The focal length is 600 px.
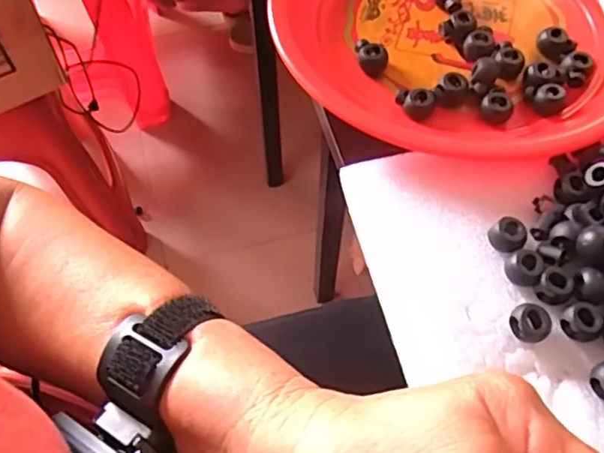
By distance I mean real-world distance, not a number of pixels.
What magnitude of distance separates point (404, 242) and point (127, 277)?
13.6 cm

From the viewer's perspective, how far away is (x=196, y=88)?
142.2cm

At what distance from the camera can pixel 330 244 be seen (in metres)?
1.006

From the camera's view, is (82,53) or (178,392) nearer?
(178,392)

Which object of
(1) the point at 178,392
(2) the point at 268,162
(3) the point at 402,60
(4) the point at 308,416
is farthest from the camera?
(2) the point at 268,162

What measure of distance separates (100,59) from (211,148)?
0.295 m

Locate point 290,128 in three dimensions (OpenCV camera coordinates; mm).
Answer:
(-22, -191, 1169)

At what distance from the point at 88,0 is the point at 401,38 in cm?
81.4

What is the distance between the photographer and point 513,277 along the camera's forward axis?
0.289m

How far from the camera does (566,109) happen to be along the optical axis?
1.132ft

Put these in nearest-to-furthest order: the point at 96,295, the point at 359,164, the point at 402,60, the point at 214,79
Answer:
the point at 96,295
the point at 359,164
the point at 402,60
the point at 214,79

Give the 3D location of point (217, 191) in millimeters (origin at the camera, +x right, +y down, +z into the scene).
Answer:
(-177, -73, 1247)

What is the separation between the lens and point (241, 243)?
117.0 cm

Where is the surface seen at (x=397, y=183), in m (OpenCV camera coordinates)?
(0.050, -0.023, 0.320)

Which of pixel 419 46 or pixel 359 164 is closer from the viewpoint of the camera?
pixel 359 164

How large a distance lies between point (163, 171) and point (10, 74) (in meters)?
0.577

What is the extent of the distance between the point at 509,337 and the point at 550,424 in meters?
0.082

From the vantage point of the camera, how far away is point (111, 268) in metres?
0.284

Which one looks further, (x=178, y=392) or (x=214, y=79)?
(x=214, y=79)

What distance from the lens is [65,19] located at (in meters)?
1.432

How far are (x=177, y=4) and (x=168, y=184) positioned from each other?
0.410 meters

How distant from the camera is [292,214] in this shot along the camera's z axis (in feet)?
3.832

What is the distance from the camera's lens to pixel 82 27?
146.5 cm
